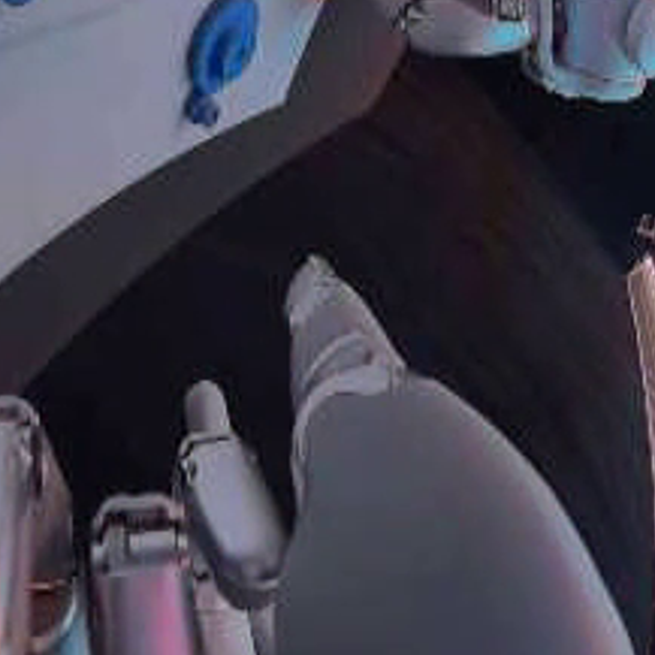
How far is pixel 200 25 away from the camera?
0.230m

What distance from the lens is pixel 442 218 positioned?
1402 mm

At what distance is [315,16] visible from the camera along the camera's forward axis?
14.22 inches

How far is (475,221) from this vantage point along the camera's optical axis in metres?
1.516

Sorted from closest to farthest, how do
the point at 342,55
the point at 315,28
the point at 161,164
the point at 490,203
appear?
1. the point at 161,164
2. the point at 315,28
3. the point at 342,55
4. the point at 490,203

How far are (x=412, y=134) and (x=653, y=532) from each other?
1631 mm

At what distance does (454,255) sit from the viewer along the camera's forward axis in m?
1.329

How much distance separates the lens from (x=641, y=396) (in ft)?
5.639

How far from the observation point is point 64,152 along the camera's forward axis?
0.192 meters

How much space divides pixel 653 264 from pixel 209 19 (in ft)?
10.004

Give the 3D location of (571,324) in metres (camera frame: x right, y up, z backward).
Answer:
(1.036, 0.056, -1.584)

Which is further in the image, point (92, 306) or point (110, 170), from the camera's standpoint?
point (92, 306)

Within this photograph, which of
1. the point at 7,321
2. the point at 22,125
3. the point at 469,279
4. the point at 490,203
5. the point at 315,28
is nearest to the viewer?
the point at 22,125

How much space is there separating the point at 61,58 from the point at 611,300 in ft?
8.301

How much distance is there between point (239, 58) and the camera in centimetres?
26.4

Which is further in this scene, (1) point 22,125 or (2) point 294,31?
(2) point 294,31

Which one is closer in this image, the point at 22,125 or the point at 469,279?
the point at 22,125

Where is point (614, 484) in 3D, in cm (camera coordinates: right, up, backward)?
(107.1, -40.6, -124.5)

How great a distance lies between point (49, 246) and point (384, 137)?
4.637 feet

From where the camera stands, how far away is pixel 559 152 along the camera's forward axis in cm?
238.1

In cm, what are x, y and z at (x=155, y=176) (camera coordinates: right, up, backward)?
(-13.1, 9.9, -30.2)

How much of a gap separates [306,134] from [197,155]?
262 millimetres

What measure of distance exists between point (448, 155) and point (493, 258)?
1.454 feet
